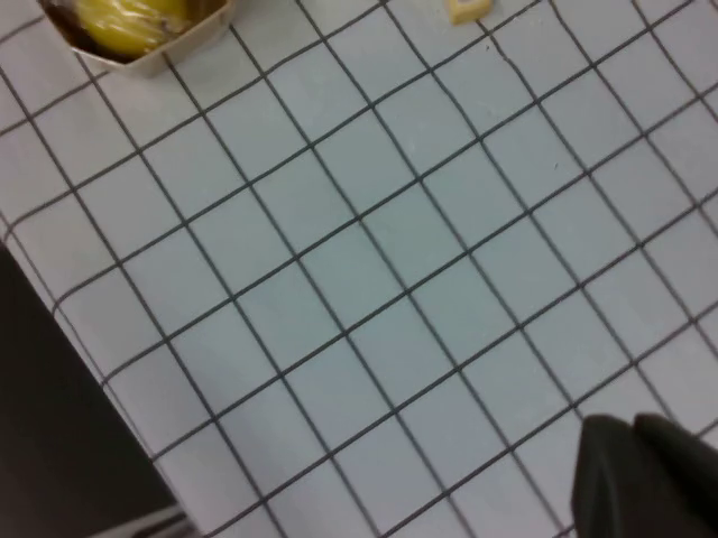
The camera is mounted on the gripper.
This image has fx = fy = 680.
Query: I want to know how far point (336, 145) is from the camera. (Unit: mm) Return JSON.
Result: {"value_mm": 396}
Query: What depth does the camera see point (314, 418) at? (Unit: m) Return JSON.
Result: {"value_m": 0.371}
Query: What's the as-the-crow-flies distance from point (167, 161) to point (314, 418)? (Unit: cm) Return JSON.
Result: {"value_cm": 16.8}
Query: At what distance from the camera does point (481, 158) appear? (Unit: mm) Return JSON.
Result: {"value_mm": 398}
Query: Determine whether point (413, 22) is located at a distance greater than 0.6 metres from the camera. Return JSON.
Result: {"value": false}
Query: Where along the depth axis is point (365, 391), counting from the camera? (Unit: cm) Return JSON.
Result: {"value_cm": 37.4}
